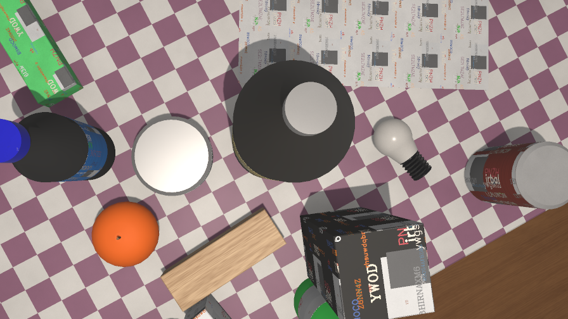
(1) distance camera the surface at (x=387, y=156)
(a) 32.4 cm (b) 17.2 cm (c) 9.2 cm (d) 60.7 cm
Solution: (d)
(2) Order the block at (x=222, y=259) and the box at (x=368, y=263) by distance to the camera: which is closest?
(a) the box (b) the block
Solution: (a)
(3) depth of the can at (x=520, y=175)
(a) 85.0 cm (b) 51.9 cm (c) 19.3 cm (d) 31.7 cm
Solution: (b)
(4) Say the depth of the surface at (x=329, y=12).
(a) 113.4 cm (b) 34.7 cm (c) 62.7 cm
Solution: (c)
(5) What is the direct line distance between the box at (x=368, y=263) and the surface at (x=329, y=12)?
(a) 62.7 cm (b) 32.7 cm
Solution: (b)
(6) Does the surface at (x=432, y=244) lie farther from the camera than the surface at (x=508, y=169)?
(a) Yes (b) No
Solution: (a)
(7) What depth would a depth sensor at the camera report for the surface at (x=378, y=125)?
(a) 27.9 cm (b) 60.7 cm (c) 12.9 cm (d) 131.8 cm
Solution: (b)
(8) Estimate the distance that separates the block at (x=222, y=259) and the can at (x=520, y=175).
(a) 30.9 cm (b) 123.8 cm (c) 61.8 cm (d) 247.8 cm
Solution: (a)
